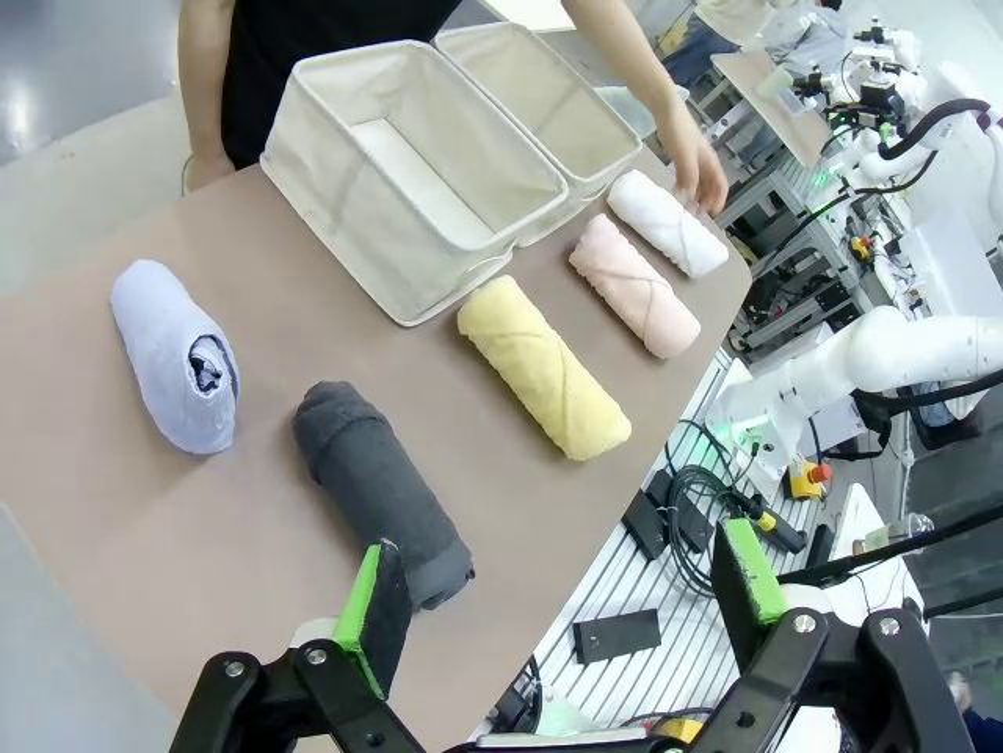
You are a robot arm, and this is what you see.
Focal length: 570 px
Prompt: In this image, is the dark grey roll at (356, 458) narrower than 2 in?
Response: Nope.

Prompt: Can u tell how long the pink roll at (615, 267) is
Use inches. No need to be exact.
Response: 8 in.

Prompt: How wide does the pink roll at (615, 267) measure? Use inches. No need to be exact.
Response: 3 in.

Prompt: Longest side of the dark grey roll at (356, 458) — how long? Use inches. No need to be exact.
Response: 8 in.

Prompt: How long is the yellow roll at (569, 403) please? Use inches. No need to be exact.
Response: 8 in.

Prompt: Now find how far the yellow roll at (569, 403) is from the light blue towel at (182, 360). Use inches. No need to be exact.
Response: 15 in.

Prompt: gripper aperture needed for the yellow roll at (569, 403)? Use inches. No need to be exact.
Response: 3 in.

